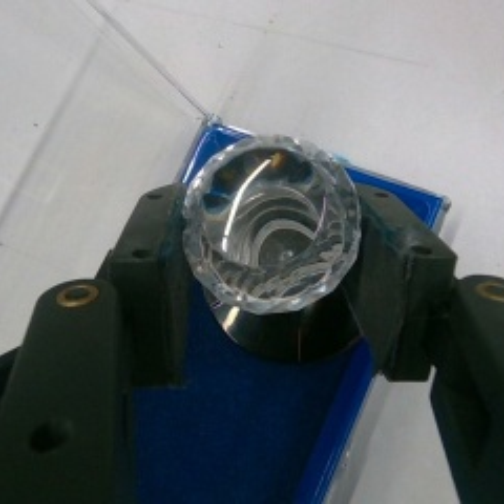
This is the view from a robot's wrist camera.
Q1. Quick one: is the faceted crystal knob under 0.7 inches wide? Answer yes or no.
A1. No.

